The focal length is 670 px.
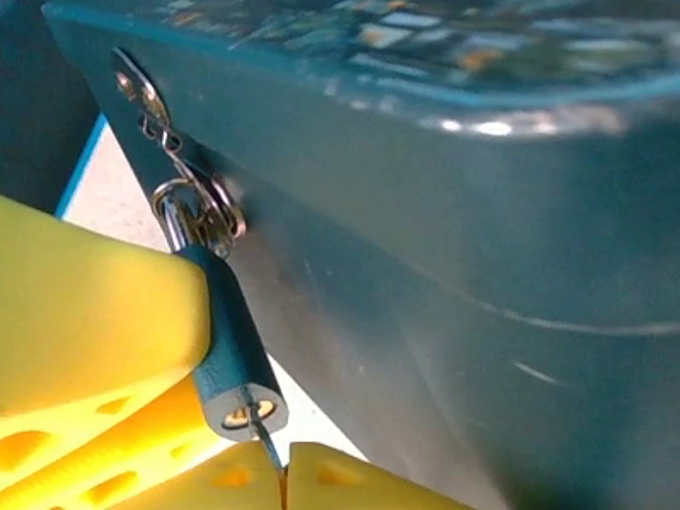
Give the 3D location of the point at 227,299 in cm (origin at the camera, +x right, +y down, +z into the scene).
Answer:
(-1.6, 0.6, 9.3)

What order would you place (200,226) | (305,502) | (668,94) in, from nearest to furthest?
(668,94)
(305,502)
(200,226)

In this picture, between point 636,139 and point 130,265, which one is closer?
point 636,139

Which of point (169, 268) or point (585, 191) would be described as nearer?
point (585, 191)

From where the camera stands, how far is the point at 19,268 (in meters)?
0.082

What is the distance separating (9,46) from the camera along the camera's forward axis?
2.124ft

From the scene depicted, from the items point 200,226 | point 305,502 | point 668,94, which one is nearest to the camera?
point 668,94

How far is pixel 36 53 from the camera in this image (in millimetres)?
663

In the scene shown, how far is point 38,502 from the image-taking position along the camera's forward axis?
99 mm

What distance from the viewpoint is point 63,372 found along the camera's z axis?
0.080m

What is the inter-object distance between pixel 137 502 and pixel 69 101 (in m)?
0.701

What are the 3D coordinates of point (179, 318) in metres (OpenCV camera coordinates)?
(-0.022, 0.008, 0.088)

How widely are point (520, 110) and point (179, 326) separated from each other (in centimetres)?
5.9

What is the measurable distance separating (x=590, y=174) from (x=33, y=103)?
730mm

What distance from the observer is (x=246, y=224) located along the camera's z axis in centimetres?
10.2

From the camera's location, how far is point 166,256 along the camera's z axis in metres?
0.091

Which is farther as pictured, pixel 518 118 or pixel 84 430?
pixel 84 430

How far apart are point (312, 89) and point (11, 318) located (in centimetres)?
4.9

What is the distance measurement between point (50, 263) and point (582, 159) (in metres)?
0.068

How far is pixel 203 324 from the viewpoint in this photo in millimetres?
90

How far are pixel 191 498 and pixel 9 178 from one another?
0.690 m

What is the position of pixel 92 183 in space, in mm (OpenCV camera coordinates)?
(-229, -66, 597)

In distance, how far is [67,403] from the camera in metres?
0.078
